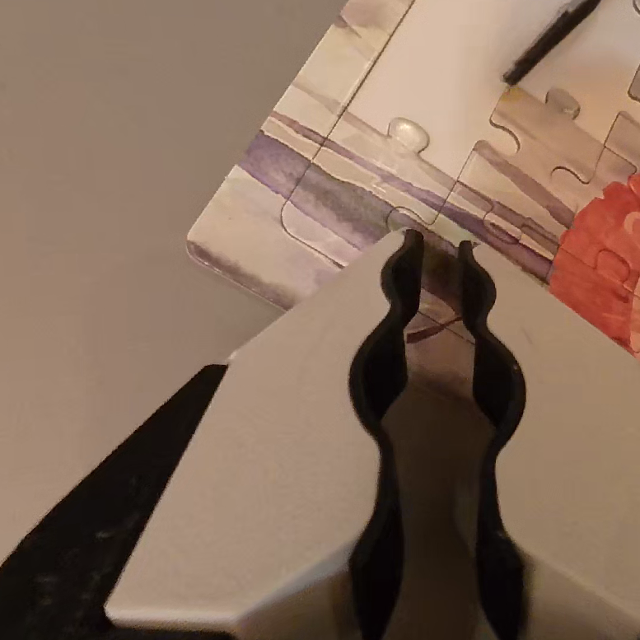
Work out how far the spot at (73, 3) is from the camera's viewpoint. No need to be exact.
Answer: approx. 0.15 m
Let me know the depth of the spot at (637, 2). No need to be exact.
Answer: approx. 0.18 m
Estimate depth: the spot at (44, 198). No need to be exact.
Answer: approx. 0.15 m
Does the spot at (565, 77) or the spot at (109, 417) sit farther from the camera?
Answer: the spot at (565, 77)
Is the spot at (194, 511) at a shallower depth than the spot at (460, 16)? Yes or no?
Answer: yes
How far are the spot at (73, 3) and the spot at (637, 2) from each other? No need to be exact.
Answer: approx. 0.15 m
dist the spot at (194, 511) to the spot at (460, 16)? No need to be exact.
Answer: approx. 0.14 m
